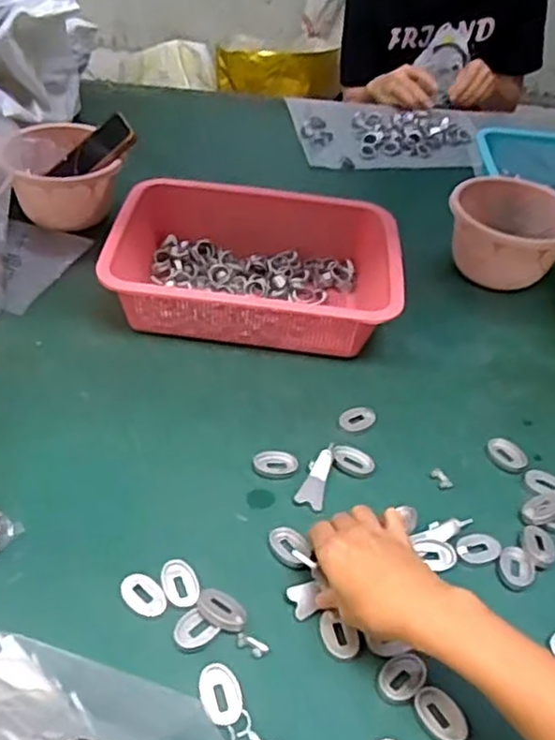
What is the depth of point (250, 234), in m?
0.731
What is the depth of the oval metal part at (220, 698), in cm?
45.9
